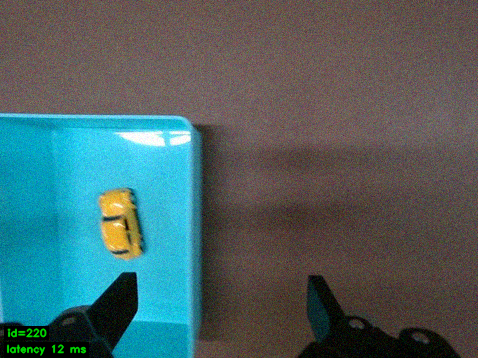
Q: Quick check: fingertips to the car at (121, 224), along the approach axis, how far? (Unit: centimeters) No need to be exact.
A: roughly 23 cm
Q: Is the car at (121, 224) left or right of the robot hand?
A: left
